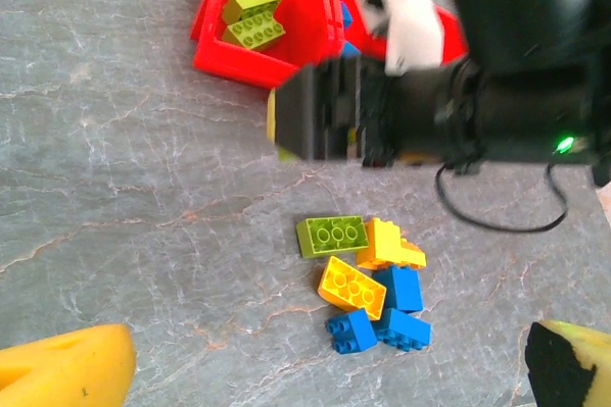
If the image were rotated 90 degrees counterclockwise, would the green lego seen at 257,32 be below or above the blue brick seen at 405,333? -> below
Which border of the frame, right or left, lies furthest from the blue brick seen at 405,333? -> left
